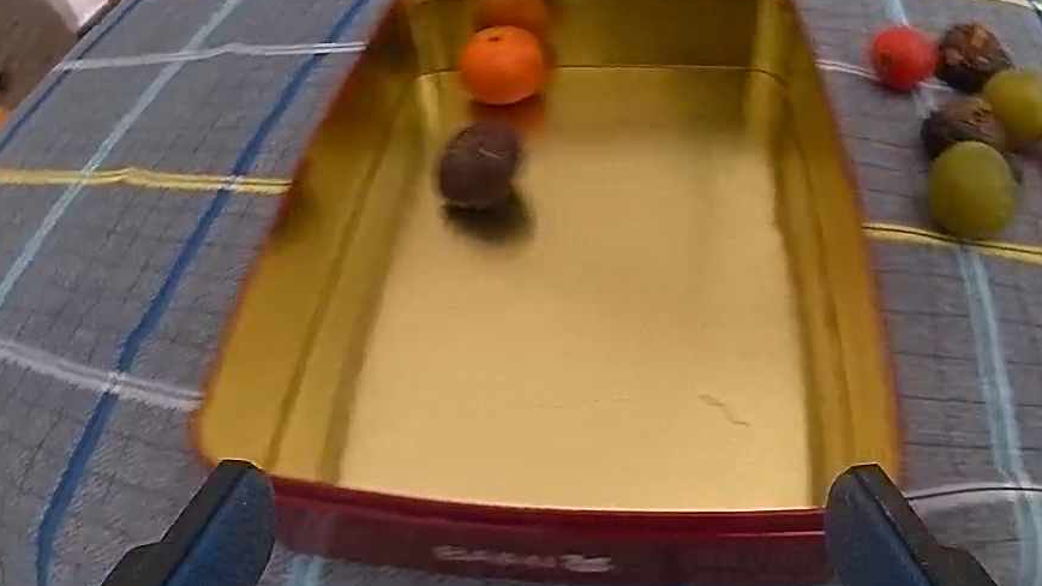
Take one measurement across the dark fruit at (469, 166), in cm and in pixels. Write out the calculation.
True size ≈ 3.1 cm
Edge pixels: (438, 158), (516, 178)
Size in pixels = √((516 − 438)² + (178 − 158)²) = 81 px
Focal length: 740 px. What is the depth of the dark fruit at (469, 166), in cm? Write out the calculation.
Depth = focal length × true size / size in pixels = 740 × 3.1 / 81 = 28.3 cm
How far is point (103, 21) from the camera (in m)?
0.464
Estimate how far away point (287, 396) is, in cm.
22.8
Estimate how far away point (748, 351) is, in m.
0.231
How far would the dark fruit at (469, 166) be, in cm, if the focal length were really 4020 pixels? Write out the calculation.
Depth = focal length × true size / size in pixels = 4020 × 3.1 / 81 = 153.9 cm
